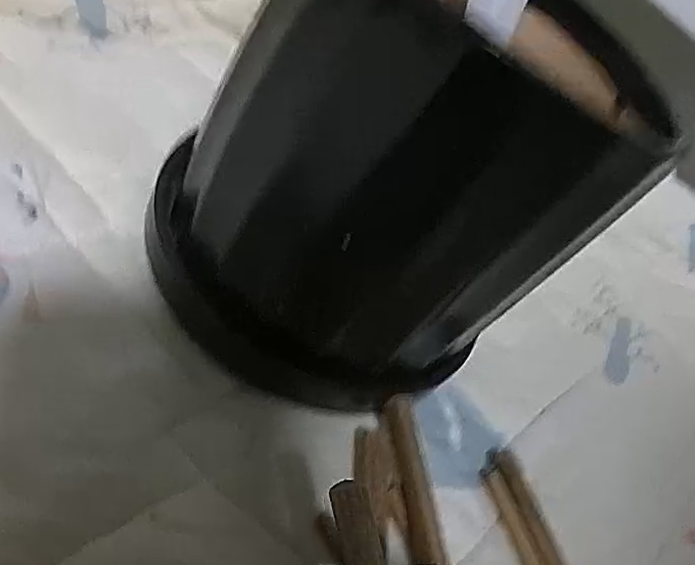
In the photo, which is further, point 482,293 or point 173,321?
point 173,321

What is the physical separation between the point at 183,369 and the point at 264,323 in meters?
0.025

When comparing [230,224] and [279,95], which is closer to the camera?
[279,95]

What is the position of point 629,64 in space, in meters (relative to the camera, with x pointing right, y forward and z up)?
(0.079, 0.165, 0.068)

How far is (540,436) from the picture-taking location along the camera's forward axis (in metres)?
0.209

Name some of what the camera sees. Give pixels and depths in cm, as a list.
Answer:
- black holder [383, 190]: 12.3 cm

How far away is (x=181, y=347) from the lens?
0.532 feet

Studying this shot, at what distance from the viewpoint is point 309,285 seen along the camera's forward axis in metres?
0.145

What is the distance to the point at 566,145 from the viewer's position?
0.108m

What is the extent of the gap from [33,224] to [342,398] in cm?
10.0

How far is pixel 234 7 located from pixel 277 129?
14.4 cm

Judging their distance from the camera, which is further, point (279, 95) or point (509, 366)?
point (509, 366)

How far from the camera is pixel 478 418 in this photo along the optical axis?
0.200 m

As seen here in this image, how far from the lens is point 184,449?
145mm

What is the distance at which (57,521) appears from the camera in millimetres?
120

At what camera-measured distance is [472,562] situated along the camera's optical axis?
16.4 cm

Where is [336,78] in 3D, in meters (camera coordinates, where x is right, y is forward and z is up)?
(-0.002, 0.116, 0.039)

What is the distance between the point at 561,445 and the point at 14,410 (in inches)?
7.02
